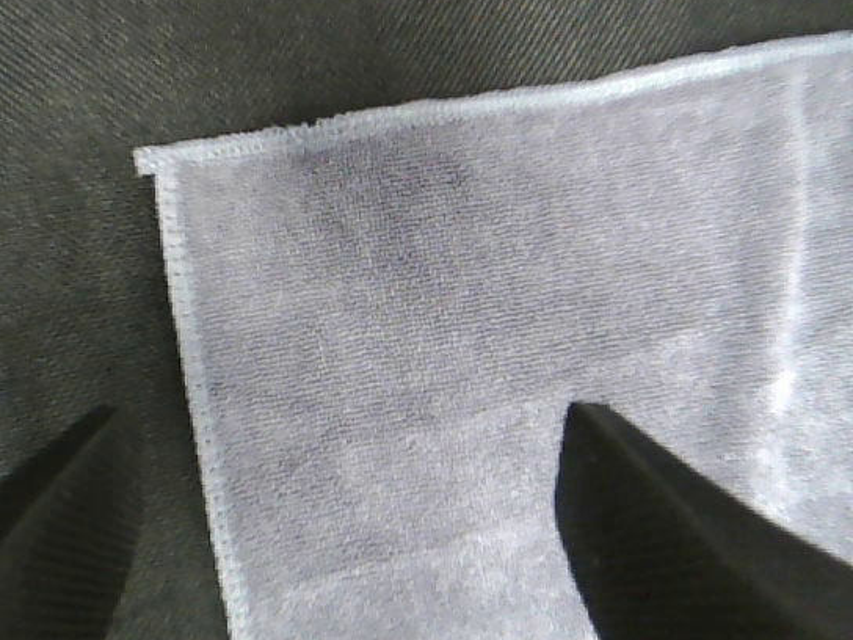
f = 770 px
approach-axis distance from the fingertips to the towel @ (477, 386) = 71 mm.
